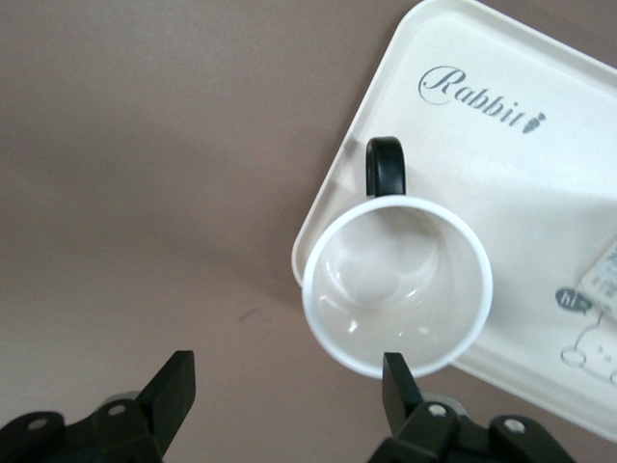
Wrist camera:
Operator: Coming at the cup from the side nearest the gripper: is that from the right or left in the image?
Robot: Left
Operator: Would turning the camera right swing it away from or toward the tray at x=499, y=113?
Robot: Toward
